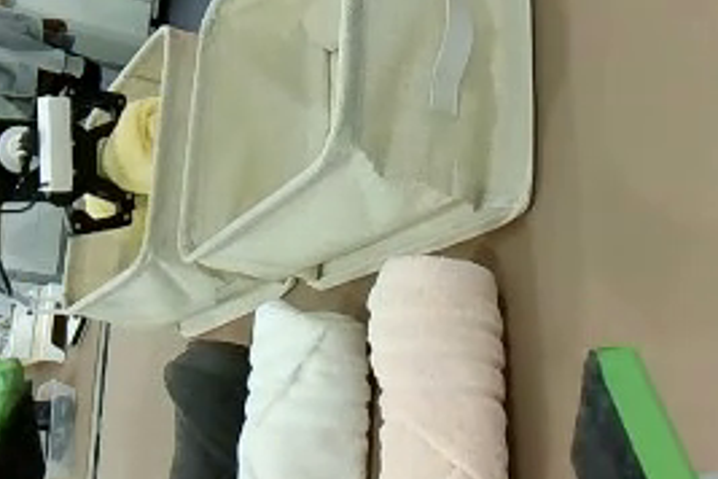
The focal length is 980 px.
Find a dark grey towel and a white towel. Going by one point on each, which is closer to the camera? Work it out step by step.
Dark grey towel: pixel (205, 375), depth ≈ 77.8 cm
White towel: pixel (307, 407), depth ≈ 62.9 cm
Depths: 62.9 < 77.8
Closer: white towel
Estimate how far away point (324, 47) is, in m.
0.81
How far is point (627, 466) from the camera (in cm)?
11.4
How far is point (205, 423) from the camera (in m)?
0.76
